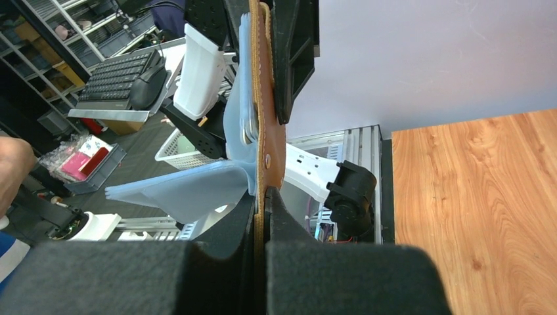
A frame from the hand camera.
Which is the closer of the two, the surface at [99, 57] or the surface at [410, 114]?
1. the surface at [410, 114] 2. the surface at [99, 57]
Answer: 1
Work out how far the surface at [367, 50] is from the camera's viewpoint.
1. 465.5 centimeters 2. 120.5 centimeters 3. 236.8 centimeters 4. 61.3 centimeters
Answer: 4
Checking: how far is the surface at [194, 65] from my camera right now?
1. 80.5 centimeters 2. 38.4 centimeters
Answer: 2
